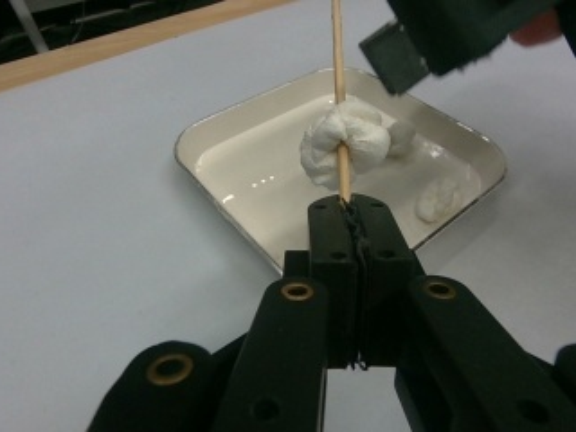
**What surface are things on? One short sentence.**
They are on a plain, pale grey tabletop.

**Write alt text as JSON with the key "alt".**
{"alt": "A black gripper holds a thin wooden stick with a soft white lump on it, above a shallow cream tray."}

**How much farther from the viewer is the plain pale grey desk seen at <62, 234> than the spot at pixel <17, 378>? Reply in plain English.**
The plain pale grey desk seen at <62, 234> sits 0.050 m further back.

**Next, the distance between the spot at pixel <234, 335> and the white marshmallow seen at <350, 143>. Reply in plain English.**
Straight line: 0.096 m.

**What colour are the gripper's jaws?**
Black

